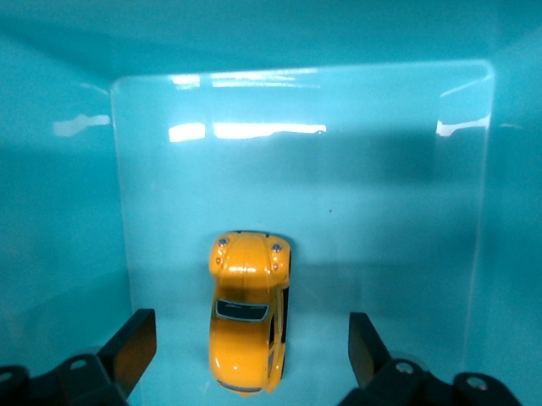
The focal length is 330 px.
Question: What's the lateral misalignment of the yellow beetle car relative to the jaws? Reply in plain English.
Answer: Best guess: 5 mm left.

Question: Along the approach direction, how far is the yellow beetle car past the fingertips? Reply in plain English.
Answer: Approx. 16 mm.

